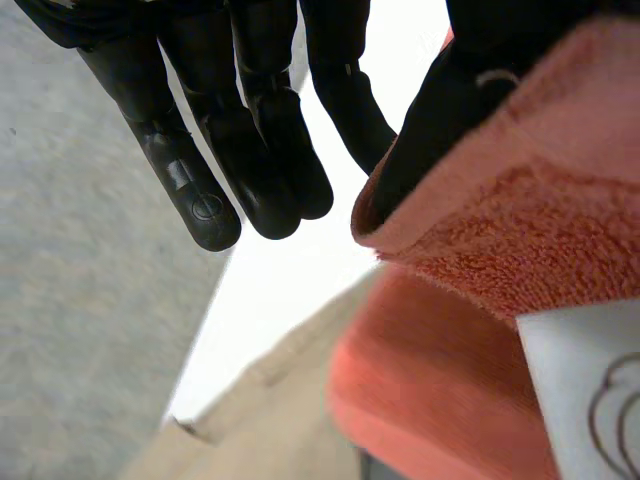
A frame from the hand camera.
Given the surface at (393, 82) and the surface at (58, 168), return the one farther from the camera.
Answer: surface at (58, 168)
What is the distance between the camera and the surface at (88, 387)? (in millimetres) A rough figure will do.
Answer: 544
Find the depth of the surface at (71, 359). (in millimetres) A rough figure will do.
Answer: 532
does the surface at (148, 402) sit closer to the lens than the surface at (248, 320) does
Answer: no
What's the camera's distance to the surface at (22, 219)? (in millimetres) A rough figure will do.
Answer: 495
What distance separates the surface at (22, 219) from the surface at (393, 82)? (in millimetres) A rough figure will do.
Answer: 482
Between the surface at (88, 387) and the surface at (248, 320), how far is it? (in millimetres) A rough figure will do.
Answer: 279
